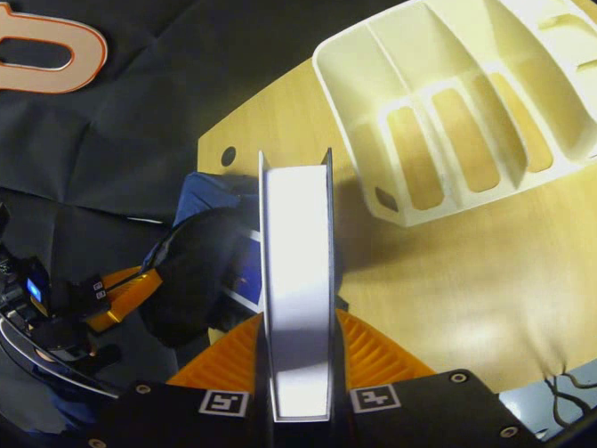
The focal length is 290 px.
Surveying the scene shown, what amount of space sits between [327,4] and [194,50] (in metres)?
0.267

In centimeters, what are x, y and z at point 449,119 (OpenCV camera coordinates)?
(22.2, -16.4, 34.9)

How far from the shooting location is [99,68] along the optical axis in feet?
1.178

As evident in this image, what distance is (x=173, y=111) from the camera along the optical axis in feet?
1.963

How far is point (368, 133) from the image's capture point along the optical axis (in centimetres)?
36.2

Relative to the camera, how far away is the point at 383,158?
0.383m

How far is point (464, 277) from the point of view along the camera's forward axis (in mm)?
322

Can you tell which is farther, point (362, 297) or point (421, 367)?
point (362, 297)

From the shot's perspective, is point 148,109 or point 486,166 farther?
point 148,109

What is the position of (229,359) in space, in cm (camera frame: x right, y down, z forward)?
(-2.7, 6.3, 10.3)

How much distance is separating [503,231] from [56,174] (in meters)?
0.954

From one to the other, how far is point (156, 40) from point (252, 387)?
54.8cm

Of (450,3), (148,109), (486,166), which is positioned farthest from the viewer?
(148,109)

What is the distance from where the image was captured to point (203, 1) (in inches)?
11.63

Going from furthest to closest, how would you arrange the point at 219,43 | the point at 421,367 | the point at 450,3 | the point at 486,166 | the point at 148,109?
1. the point at 148,109
2. the point at 219,43
3. the point at 486,166
4. the point at 450,3
5. the point at 421,367

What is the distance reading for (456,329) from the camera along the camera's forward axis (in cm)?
31.5

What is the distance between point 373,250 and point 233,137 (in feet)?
1.558

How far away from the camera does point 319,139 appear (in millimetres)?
508

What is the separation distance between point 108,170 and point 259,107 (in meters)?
0.458

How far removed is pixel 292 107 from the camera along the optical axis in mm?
561

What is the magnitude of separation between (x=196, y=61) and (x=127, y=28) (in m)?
0.173

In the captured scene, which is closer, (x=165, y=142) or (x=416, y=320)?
(x=416, y=320)

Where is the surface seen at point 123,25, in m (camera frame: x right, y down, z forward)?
(-0.283, -0.351, 0.285)
